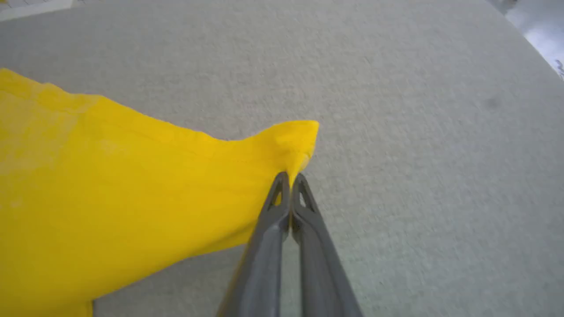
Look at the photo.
[request] Could you estimate how far the point at (229,15) is from the camera?
[reply] 21.0 centimeters.
[request] Ranking the point at (509,46) and the point at (402,104) by distance from the camera, which comes out farther?
[reply] The point at (509,46).
[request] Taking the point at (495,201) as the closer one, how much farther is the point at (253,12)?
[reply] 7.0 centimeters.
